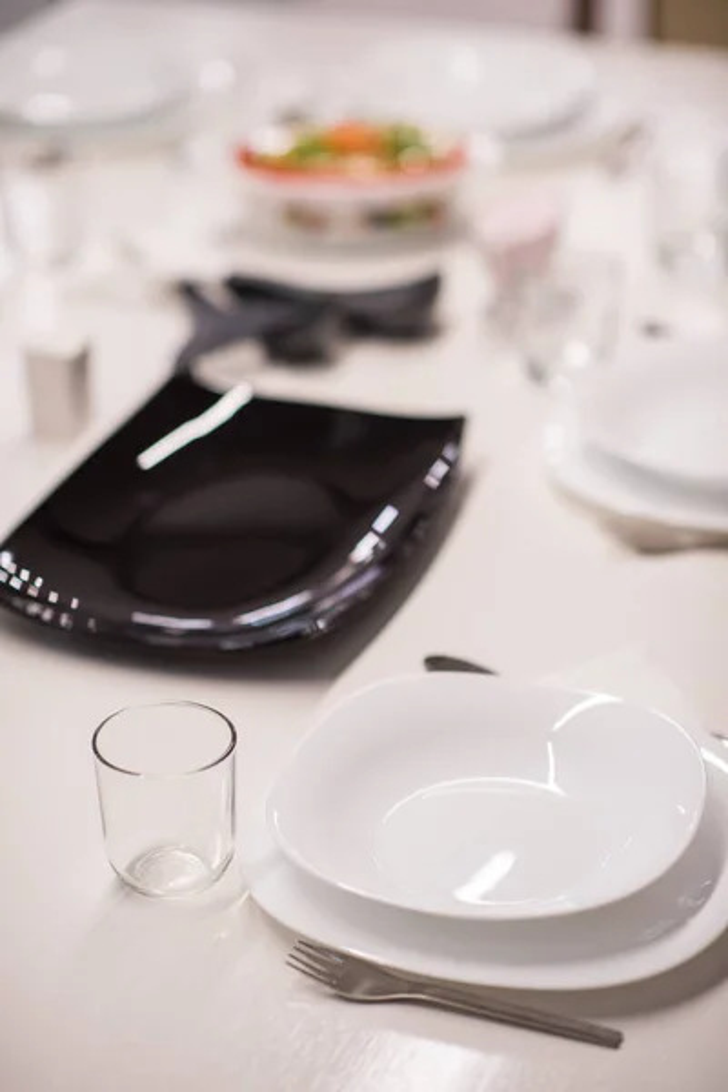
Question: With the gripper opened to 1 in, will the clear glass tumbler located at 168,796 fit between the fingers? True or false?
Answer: false

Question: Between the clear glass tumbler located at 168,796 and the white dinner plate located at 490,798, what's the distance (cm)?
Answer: around 16.7 cm

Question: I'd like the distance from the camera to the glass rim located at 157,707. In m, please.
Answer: around 1.214 m

